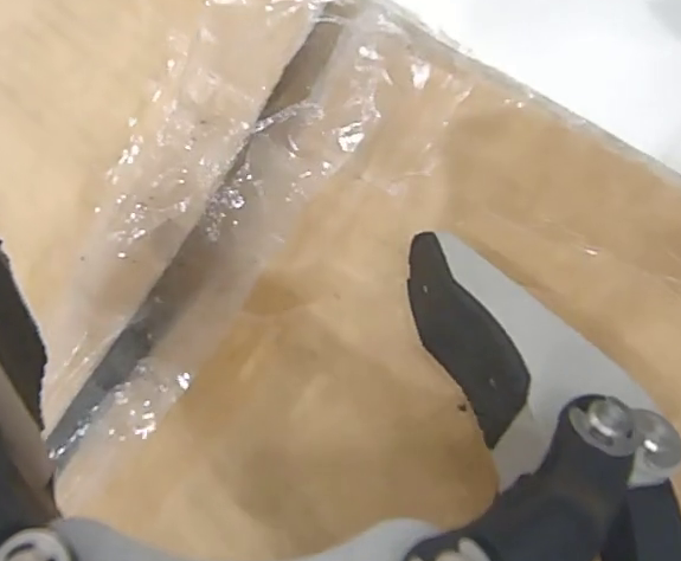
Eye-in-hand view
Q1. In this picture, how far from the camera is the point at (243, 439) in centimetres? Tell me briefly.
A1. The depth is 13.3 cm.

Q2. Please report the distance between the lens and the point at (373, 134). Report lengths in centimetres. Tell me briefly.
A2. The point at (373, 134) sits about 12.6 cm away.

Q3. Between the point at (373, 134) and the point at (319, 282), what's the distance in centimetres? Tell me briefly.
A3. ~3.5 cm

